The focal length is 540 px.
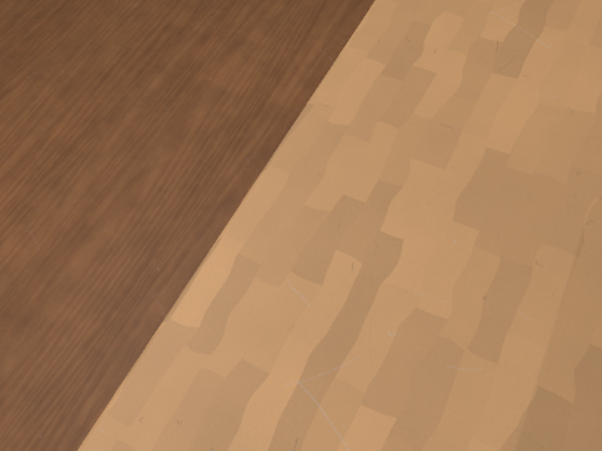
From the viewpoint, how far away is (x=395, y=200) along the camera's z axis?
0.181 meters

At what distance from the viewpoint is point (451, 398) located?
5.85 inches

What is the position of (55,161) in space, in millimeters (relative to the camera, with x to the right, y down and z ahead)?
(-566, -147, 1235)

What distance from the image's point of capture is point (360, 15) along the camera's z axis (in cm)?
131.4

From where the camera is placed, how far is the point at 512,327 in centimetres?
15.5

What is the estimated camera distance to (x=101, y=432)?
159 mm

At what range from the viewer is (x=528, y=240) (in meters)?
0.167

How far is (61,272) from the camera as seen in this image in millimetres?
1087

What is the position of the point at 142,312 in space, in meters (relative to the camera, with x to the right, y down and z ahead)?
(-0.298, 0.163, 1.016)

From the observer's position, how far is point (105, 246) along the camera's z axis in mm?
1101

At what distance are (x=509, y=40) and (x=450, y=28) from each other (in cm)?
2.4

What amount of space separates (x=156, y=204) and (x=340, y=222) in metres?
1.005

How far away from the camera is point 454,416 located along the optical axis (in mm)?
146

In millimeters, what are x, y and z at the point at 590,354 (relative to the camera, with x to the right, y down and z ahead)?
(80, 35, 149)

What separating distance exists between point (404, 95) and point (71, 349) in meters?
0.965
